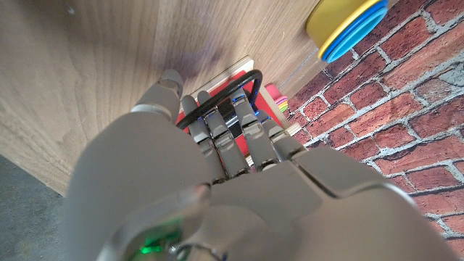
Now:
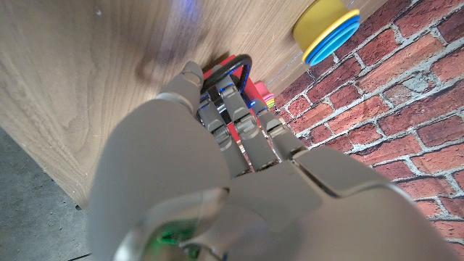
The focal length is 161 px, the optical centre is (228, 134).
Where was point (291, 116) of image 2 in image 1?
[307, 119]
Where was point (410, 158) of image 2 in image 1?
[454, 163]
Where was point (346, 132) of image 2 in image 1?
[370, 134]
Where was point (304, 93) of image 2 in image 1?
[321, 93]
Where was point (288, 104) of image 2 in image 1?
[303, 106]
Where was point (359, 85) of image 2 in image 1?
[385, 82]
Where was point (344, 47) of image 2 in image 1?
[364, 42]
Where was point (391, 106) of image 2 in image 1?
[425, 104]
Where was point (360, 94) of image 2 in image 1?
[386, 92]
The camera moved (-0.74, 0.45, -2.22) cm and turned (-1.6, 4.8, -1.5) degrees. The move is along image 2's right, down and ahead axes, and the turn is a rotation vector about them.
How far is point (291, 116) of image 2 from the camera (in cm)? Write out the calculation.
Same point in image 1: (307, 119)
Lens distortion: small
Corrected for the turn = (307, 119) rotated by (1.6, -4.8, 1.5) degrees = (291, 117)
Parallax in y = 117 - 116 = 1 px, too small to triangulate
Estimated depth ≈ 74.0 cm
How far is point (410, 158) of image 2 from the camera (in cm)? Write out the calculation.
Same point in image 1: (454, 163)
Lens distortion: small
Corrected for the turn = (454, 163) rotated by (1.6, -4.8, 1.5) degrees = (417, 161)
Parallax in x = 417 - 410 = 7 px, too small to triangulate
Estimated depth ≈ 50.8 cm
